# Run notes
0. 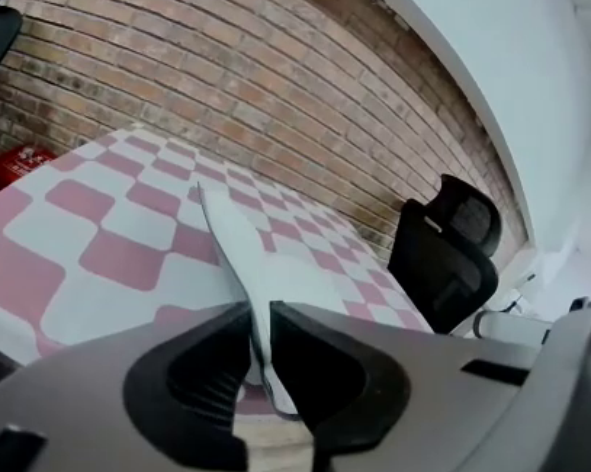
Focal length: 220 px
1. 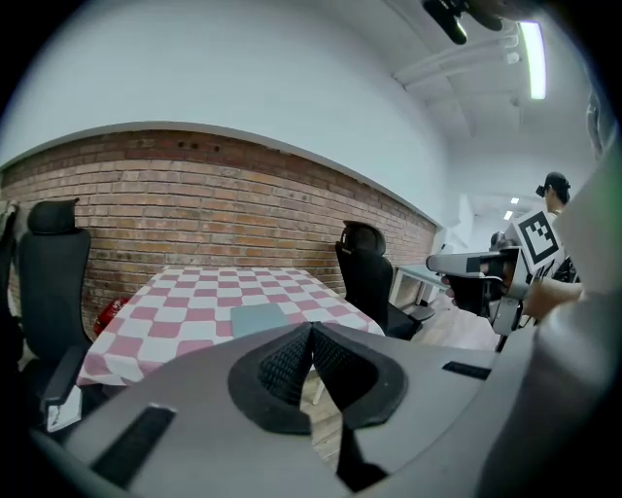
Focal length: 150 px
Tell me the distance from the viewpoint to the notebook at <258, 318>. approx. 36 cm
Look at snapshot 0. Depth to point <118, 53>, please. approx. 34 cm
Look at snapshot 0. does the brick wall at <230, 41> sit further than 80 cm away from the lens nope
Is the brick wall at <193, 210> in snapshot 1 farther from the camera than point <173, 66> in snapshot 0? yep
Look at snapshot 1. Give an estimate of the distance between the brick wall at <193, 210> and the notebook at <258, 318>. approx. 63 cm
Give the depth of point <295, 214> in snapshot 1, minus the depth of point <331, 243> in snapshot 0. 31 cm
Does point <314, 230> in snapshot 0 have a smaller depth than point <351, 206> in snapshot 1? yep
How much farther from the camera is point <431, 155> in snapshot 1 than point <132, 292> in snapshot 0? 120 cm
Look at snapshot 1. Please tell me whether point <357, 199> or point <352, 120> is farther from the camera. point <357, 199>
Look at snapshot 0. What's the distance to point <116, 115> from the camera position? approx. 44 cm
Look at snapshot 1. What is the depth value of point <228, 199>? approx. 68 cm
